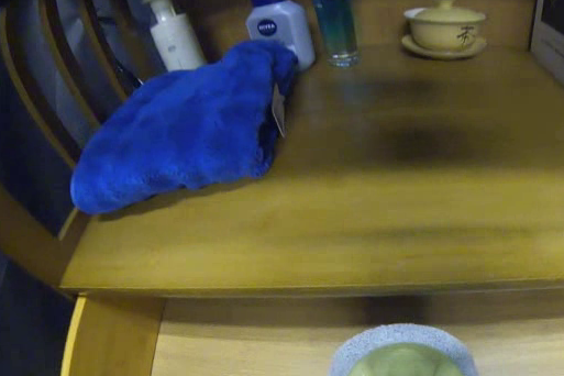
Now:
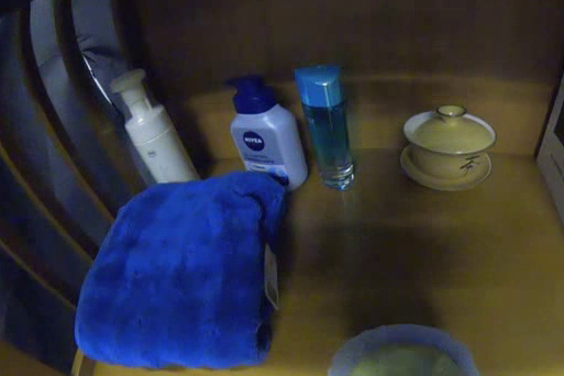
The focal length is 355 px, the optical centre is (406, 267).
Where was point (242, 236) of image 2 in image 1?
[252, 77]
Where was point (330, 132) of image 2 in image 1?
[336, 10]
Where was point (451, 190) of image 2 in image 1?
[449, 57]
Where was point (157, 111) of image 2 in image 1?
[180, 17]
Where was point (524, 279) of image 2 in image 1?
[530, 113]
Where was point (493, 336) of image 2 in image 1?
[507, 147]
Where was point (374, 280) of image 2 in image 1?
[381, 114]
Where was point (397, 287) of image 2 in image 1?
[405, 116]
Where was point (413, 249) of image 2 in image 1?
[419, 95]
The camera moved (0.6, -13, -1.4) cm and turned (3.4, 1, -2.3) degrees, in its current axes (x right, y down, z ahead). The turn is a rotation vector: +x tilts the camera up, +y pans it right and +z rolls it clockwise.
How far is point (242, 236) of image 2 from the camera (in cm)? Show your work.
Same point in image 1: (252, 77)
Lens distortion: too large to triangulate
Depth ≈ 21.8 cm
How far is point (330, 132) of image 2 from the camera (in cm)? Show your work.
Same point in image 1: (336, 10)
Lens distortion: too large to triangulate
Depth ≈ 28.2 cm
